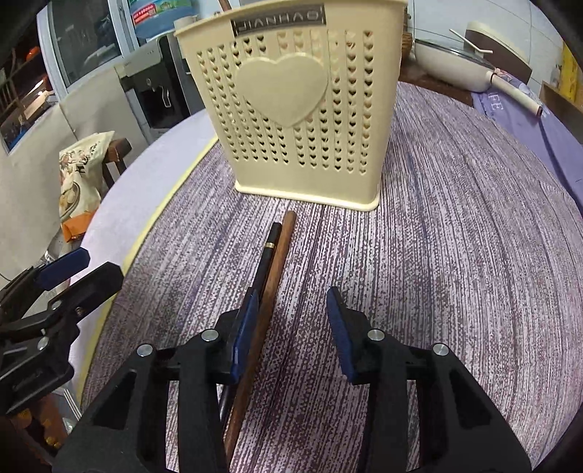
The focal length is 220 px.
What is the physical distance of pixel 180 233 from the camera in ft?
0.61

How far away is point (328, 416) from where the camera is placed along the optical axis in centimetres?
9.2

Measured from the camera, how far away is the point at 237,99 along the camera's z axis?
0.417 ft

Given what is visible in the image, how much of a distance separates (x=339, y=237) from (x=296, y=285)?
0.158ft

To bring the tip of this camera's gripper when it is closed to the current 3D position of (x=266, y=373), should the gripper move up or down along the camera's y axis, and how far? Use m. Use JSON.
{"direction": "down", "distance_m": 0.044}

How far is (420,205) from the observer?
0.17m

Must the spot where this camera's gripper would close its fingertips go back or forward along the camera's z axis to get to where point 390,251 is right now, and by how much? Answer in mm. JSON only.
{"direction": "forward", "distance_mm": 20}

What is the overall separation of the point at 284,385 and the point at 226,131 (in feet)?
0.59

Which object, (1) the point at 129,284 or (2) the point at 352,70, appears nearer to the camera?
(2) the point at 352,70

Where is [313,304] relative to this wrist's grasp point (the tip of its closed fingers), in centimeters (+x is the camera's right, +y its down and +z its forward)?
(1.3, 0.7, 0.6)

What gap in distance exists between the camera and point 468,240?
142mm

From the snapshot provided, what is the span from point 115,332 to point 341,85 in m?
0.24

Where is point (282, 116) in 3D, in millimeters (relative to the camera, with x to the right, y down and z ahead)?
(-6, -75, 130)

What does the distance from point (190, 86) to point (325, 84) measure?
0.85 meters

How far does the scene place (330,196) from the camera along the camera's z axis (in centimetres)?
17.9

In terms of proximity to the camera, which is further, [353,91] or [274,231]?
[274,231]

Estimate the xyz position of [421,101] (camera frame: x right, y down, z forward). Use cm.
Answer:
(25.0, -25.6, 32.1)

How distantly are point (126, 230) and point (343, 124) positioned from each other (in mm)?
237

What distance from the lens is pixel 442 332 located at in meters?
0.11

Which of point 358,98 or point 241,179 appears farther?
point 241,179

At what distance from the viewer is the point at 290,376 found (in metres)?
0.11

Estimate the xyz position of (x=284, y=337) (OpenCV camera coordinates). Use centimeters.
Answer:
(-0.4, 6.1, 12.5)

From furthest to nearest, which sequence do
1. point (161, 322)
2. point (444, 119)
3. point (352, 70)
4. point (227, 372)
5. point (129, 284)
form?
point (444, 119) → point (129, 284) → point (161, 322) → point (352, 70) → point (227, 372)

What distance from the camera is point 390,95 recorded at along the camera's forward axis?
0.323 ft

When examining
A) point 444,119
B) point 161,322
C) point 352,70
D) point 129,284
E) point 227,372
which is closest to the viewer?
point 227,372

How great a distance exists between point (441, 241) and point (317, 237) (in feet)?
0.33

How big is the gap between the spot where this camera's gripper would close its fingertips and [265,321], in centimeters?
2.4
